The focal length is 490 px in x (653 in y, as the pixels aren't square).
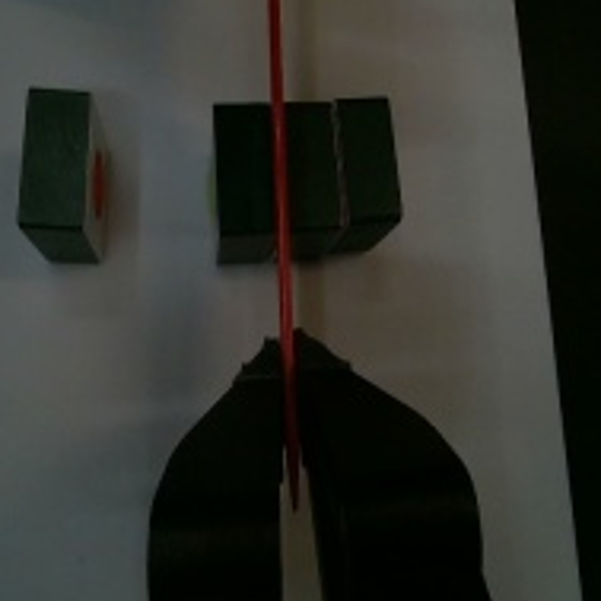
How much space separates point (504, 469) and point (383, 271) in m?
0.071

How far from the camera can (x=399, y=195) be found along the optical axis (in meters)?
0.159

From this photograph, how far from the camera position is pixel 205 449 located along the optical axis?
8.3 centimetres

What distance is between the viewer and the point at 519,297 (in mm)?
202

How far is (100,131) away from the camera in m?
0.160

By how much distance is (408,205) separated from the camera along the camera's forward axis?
200 mm

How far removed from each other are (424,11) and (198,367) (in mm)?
154

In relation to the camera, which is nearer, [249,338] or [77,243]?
[77,243]

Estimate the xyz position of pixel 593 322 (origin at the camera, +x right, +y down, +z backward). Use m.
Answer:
(0.120, 0.007, -0.206)

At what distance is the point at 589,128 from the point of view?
0.224m

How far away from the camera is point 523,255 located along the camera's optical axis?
0.674ft

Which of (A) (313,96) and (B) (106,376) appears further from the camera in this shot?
(A) (313,96)

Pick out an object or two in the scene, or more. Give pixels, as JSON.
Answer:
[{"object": "red knife", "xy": [281, 160]}]

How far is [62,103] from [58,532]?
0.338ft

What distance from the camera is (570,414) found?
0.197 m

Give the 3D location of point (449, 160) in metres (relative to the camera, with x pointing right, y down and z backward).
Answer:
(0.063, -0.044, -0.207)

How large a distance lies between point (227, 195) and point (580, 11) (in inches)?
7.65

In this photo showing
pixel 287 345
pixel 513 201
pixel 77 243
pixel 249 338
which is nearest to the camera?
pixel 287 345
